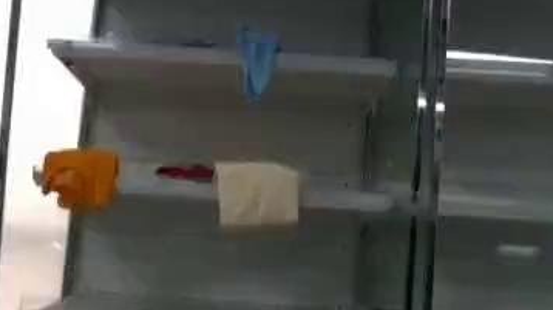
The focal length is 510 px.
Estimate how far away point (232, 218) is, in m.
1.233
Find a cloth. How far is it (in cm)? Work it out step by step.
Position in the image: (255, 184)
Endpoints: (218, 195), (298, 195)
Span in the image = 298 − 218 = 80 px
True span ≈ 19.3 cm
Distance = focal length × true span ÷ span in the image = 510 × 19.3 ÷ 80 = 123.0 cm
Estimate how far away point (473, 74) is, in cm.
120.5
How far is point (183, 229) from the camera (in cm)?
160.4
